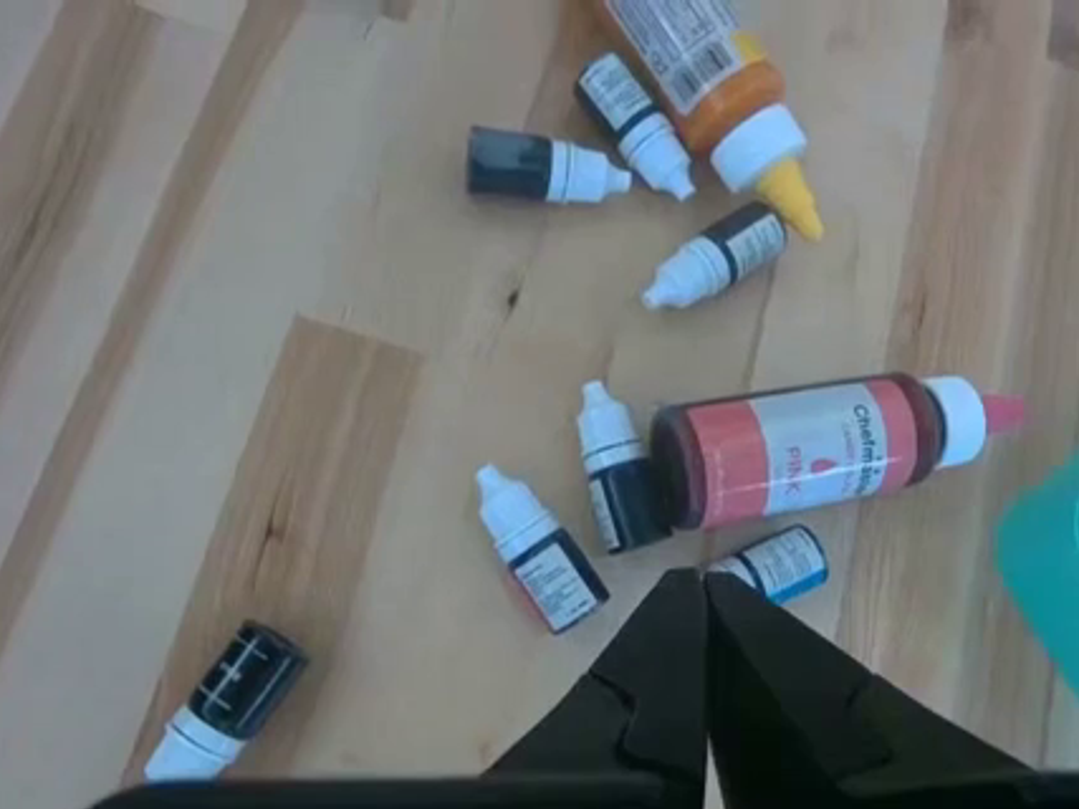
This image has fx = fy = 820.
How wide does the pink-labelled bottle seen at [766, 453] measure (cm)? 3.3
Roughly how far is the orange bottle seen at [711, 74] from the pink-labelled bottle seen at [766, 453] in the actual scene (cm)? 11.4
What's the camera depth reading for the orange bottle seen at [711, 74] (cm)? 24.0
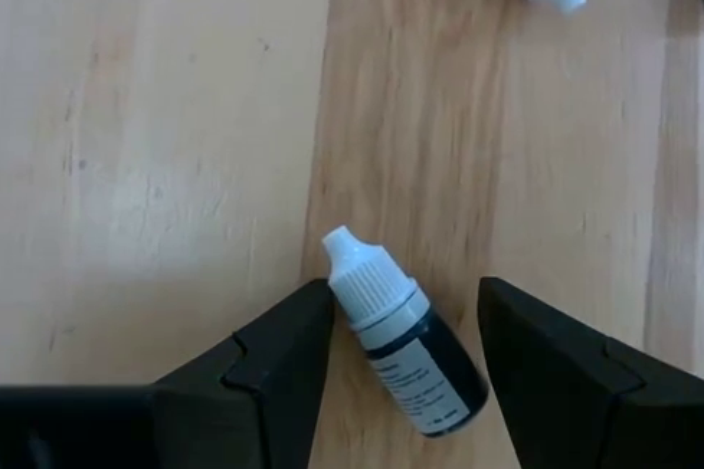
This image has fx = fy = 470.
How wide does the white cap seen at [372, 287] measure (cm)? 1.3
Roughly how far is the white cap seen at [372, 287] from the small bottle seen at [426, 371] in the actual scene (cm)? 2.0
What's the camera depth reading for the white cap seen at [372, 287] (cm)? 9.1
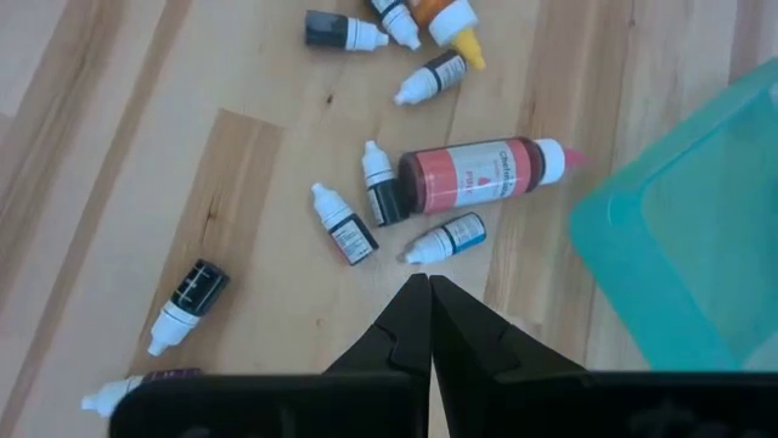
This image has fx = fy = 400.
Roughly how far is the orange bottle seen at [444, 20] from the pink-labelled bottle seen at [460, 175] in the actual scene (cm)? 9.7
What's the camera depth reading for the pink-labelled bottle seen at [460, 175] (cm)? 21.2
